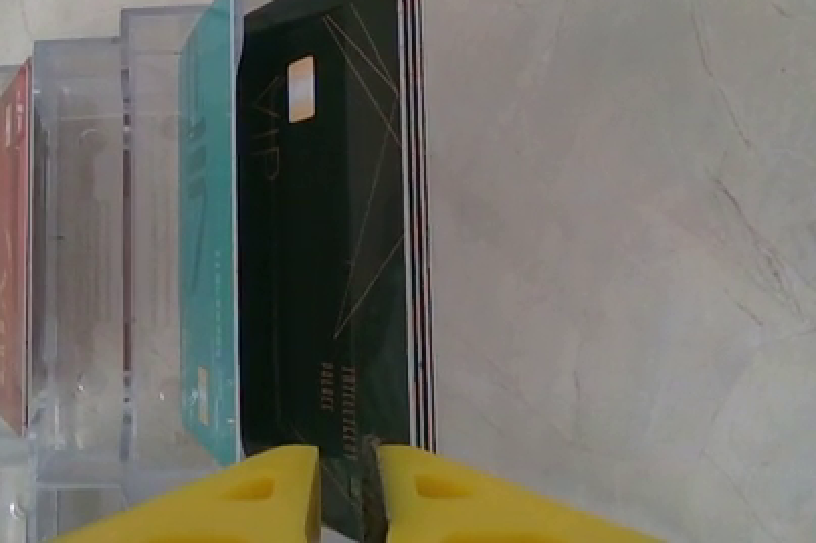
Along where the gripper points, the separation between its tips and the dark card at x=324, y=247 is 4.7 centimeters.
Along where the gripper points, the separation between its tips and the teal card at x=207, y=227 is 6.4 centimeters.
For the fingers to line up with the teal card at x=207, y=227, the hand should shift 2.6 centimeters to the left.
